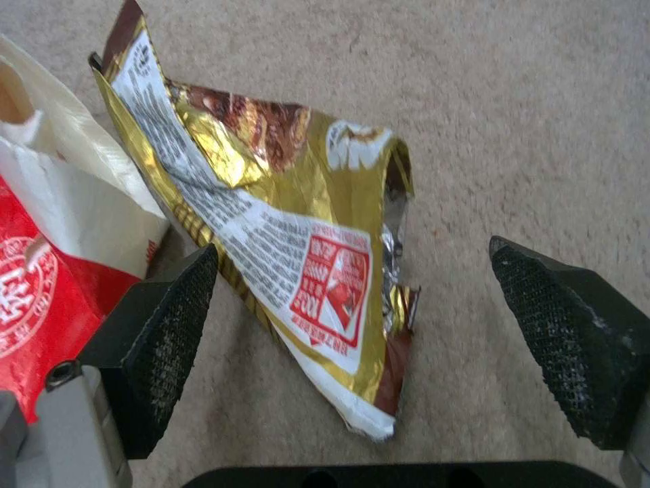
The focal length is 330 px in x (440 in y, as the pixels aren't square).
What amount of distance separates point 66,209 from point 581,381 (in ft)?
0.477

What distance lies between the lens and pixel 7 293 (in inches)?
4.59

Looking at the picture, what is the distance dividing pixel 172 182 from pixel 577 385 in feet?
0.528

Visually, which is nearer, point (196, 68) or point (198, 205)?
point (198, 205)

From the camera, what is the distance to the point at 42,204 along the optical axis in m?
0.093

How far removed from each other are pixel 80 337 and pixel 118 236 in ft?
0.100

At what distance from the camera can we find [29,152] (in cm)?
9.0

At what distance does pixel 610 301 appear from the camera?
3.22 inches

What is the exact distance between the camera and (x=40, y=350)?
0.111 metres

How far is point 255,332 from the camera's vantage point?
0.150m

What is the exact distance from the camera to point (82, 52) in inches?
8.56

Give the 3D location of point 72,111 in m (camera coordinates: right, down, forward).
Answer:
(-0.119, -0.046, 0.152)

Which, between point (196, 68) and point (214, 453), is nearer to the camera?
point (214, 453)

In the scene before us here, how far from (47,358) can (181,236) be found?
0.204 feet

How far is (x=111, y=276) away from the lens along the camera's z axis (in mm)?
110

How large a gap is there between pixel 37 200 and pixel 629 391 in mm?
155

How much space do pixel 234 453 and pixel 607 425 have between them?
12.3cm

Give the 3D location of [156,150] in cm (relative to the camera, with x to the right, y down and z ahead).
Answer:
(-8.2, -3.4, 15.6)

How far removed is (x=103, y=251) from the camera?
0.347 ft

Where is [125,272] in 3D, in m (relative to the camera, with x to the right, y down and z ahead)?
(-0.071, 0.007, 0.116)
